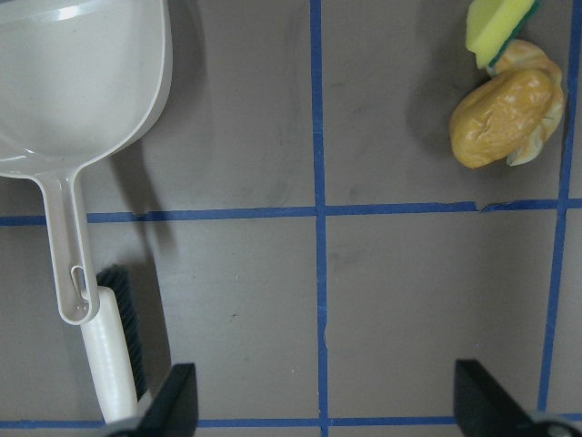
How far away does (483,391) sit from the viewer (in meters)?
0.12

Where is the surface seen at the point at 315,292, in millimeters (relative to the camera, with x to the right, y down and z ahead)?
(24, 76, 441)

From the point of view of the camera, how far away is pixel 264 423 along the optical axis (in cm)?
47.3

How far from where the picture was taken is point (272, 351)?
45.6 centimetres

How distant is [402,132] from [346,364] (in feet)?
0.82

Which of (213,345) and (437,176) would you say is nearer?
(437,176)

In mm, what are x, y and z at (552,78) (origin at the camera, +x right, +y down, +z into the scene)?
(227, -123, 366)

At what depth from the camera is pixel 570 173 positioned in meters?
0.41

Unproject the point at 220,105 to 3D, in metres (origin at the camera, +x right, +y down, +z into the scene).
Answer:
(-0.069, -0.110, 0.405)

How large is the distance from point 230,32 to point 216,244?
20.4 centimetres

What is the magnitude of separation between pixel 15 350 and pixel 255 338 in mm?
267

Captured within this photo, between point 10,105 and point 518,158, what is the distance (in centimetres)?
48.6

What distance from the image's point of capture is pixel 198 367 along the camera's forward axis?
462 mm

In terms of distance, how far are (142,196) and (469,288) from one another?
1.138 ft

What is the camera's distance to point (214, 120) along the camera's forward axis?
40.8 centimetres

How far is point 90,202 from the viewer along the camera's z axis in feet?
1.41

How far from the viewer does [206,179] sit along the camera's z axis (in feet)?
1.38

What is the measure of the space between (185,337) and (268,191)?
0.18 m

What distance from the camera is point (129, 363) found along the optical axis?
1.346ft
